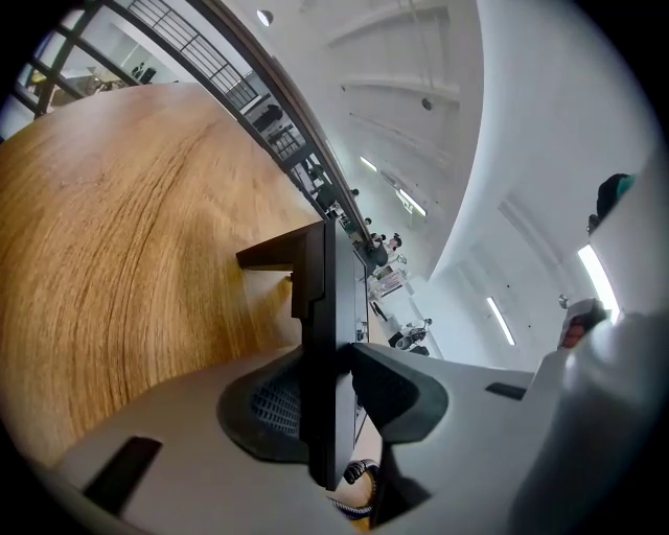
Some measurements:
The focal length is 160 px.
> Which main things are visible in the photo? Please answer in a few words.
A tabletop, a black object, gripper fingers, ceiling lights, windows and people.
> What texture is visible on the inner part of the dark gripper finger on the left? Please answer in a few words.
A fine grid of small raised or recessed marks.
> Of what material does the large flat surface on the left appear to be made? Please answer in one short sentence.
It appears to be made of wood or a wood-effect laminate.
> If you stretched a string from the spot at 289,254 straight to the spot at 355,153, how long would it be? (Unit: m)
About 7.27 m.
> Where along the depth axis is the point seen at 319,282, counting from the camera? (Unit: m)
About 0.09 m.
